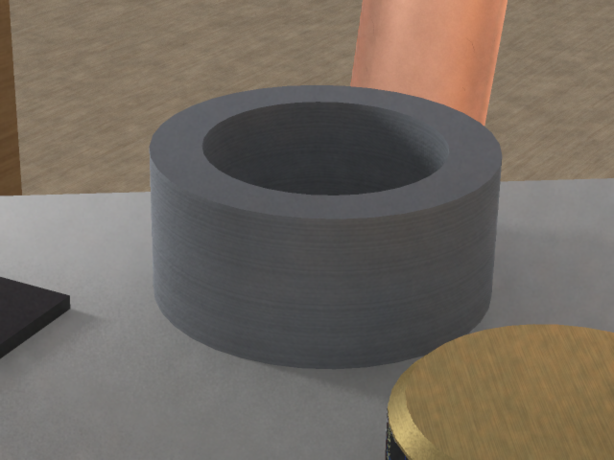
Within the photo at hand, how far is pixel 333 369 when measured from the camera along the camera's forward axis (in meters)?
0.451

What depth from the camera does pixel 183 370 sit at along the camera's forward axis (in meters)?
0.449

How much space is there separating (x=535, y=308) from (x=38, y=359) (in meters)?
0.154

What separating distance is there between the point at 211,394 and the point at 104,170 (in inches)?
126.63

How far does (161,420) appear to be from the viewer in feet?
1.393

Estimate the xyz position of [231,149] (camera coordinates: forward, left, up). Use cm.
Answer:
(50.5, 2.4, 2.6)

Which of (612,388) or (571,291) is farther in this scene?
(571,291)

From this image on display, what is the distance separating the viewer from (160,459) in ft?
1.336

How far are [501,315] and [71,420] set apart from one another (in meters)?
0.140

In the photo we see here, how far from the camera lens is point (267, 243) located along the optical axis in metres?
0.436

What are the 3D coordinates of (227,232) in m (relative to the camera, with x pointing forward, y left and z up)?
(0.441, 0.022, -0.001)

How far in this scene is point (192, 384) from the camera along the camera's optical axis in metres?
0.442

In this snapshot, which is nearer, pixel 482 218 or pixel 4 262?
pixel 482 218

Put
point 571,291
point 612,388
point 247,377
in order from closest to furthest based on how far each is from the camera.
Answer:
point 612,388, point 247,377, point 571,291

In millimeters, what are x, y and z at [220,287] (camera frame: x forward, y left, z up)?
(450, 25, -16)

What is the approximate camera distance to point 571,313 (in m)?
0.484

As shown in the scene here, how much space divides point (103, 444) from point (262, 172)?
0.443ft

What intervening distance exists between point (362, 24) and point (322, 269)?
0.405 meters

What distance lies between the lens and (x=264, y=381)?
444 mm

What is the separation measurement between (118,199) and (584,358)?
0.221 m

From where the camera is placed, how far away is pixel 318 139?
51.9 cm

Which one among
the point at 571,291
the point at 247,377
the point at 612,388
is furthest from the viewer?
the point at 571,291

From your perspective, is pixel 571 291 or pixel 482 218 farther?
pixel 571 291
